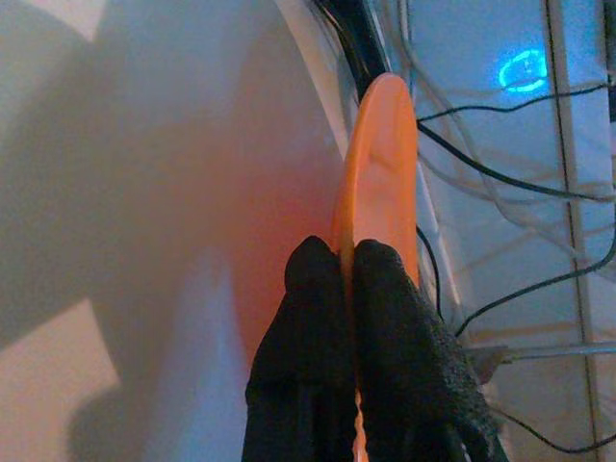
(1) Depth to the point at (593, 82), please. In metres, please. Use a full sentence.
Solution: In this image, the depth of the point at (593, 82) is roughly 0.41 m.
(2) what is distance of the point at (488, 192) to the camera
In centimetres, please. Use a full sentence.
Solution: From the lens, the point at (488, 192) is about 50 cm away.
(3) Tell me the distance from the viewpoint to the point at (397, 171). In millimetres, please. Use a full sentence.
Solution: The point at (397, 171) appears at a camera distance of 205 mm.
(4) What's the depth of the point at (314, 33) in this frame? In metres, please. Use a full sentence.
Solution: The point at (314, 33) is at a depth of 0.31 m.
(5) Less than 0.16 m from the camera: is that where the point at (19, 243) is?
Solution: yes
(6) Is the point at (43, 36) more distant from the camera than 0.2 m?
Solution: no
